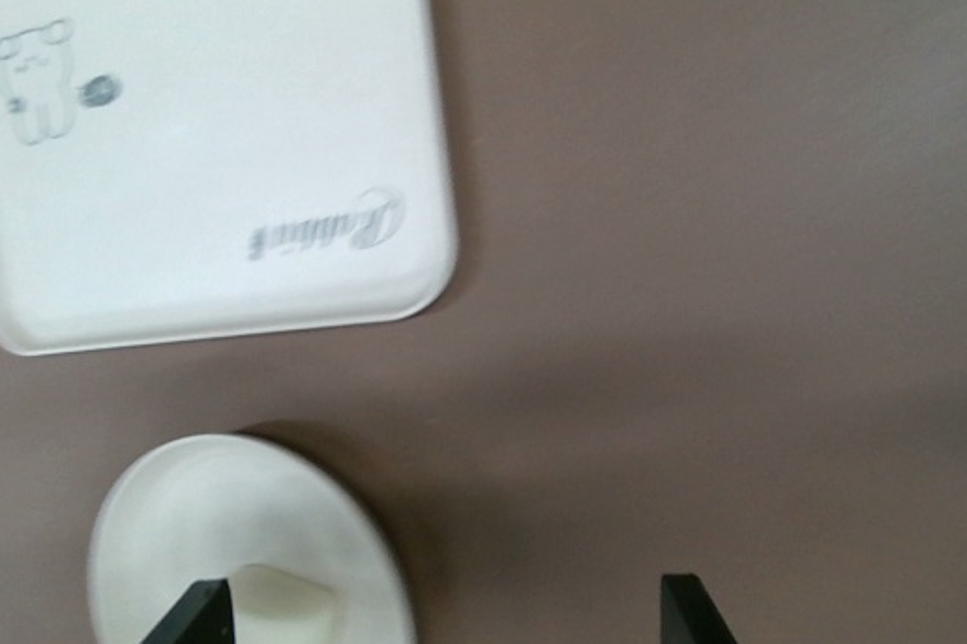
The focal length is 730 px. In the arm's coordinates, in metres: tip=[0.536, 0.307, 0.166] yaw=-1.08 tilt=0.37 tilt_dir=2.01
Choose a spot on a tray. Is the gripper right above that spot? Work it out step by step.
Tray: at (210, 115)
Going straight down, the gripper lands at: (603, 425)
Error right in the image ≈ -0.199 m
Error up in the image ≈ 0.147 m
Image right, in the arm's axes = (cos(yaw), sin(yaw)) = (cos(-1.08), sin(-1.08)) = (0.471, -0.882)
Image up, in the arm's axes = (-sin(yaw), cos(yaw)) = (0.882, 0.471)
Move = error right × image right + error up × image up = -0.199 × (0.471, -0.882) + 0.147 × (0.882, 0.471) = (0.036, 0.245) m
Goal = tip + move = (0.536, 0.307) + (0.036, 0.245) = (0.572, 0.552) m
Distance to move = √(0.036² + 0.245²) = 0.248 m
Lined up (within 0.02 m)? 0.248 ≥ 0.02, so no
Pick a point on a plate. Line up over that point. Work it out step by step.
Plate: at (156, 547)
Going straight down, the gripper lands at: (603, 425)
Error right in the image ≈ -0.247 m
Error up in the image ≈ -0.085 m
Image right, in the arm's axes = (cos(yaw), sin(yaw)) = (cos(-1.08), sin(-1.08)) = (0.471, -0.882)
Image up, in the arm's axes = (-sin(yaw), cos(yaw)) = (0.882, 0.471)
Move = error right × image right + error up × image up = -0.247 × (0.471, -0.882) + (-0.085) × (0.882, 0.471) = (-0.191, 0.178) m
Goal = tip + move = (0.536, 0.307) + (-0.191, 0.178) = (0.345, 0.485) m
Distance to move = √((-0.191)² + 0.178²) = 0.261 m
Lined up already (within 0.02 m)? 0.261 ≥ 0.02, so no
